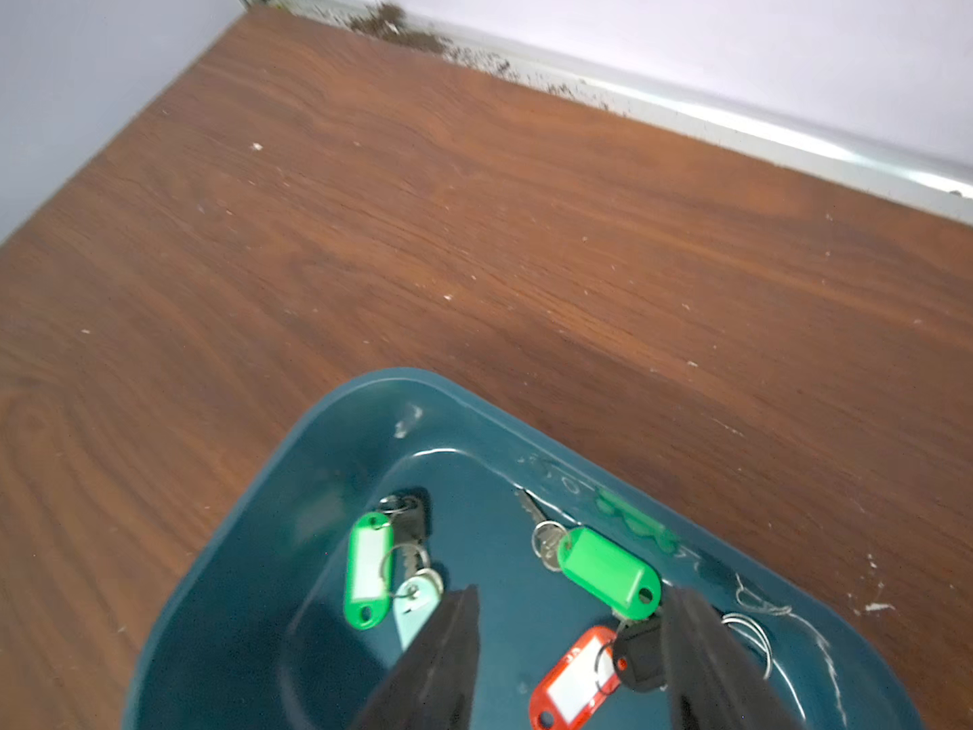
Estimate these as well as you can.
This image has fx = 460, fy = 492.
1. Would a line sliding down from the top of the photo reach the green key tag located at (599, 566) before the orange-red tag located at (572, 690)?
yes
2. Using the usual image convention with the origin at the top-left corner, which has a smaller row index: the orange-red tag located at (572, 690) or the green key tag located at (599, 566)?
the green key tag
